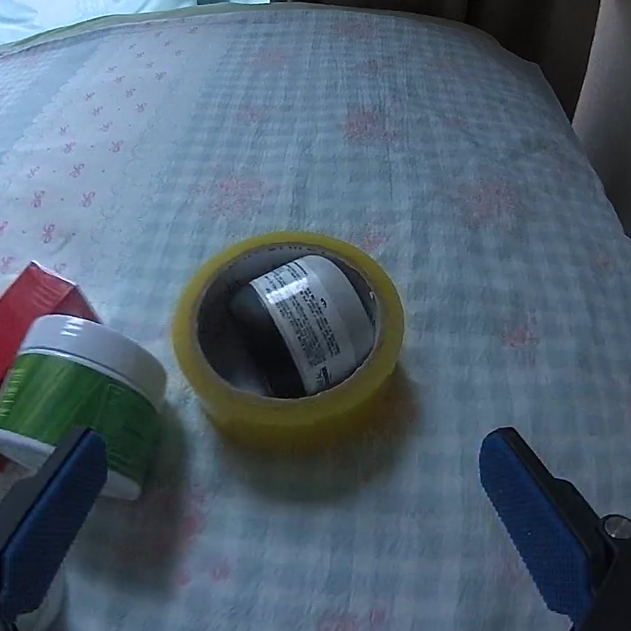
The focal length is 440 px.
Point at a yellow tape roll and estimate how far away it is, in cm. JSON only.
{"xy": [304, 423], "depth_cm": 16.4}
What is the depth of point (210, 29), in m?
0.453
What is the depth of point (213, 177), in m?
0.293
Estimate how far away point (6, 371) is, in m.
0.177
